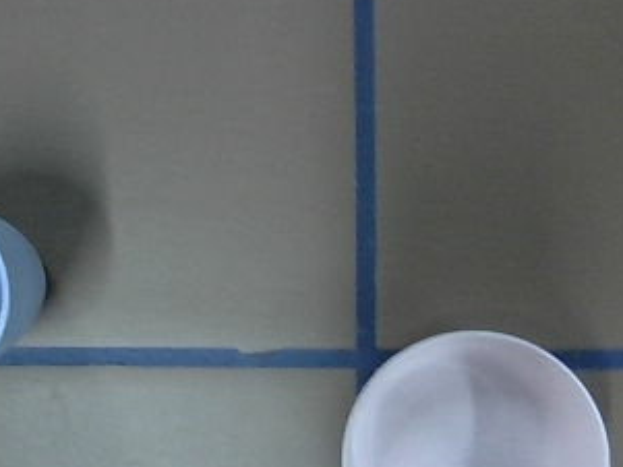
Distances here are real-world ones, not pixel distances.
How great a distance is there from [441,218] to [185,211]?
0.416 ft

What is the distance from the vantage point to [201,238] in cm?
48.2

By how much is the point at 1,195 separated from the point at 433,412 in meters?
0.244

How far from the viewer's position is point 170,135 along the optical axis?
1.580ft

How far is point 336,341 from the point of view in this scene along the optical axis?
1.584 feet

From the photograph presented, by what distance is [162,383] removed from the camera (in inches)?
18.94

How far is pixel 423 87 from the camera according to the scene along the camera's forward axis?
0.483m

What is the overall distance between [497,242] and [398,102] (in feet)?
0.276

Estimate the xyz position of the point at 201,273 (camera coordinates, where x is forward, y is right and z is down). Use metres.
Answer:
(0.482, -0.055, 0.020)

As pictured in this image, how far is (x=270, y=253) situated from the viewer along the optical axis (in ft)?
1.582

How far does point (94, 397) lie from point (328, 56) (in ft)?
0.679

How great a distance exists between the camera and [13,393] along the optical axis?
47.9 cm

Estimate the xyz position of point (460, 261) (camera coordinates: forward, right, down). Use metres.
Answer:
(0.484, 0.073, 0.014)

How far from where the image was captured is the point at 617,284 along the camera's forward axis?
485 mm

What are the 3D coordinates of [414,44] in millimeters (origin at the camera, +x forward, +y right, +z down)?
(483, 49, -90)

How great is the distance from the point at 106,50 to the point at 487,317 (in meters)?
0.230

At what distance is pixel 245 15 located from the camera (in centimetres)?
48.2

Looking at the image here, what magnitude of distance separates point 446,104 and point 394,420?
157 millimetres
